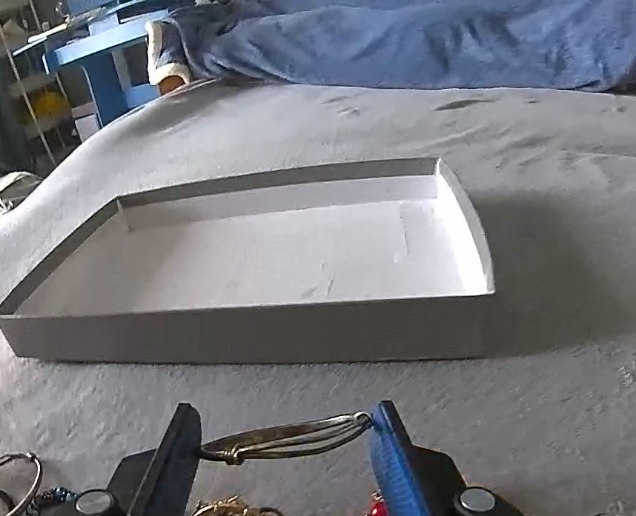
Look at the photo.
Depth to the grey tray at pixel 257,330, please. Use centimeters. 21.0 centimeters
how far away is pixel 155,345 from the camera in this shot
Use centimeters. 22.3 centimeters
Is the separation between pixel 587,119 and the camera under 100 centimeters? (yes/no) yes
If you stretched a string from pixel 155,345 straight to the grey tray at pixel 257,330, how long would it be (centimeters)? 5.9 centimeters
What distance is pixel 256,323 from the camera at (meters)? 0.207 meters
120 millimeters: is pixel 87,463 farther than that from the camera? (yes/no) yes
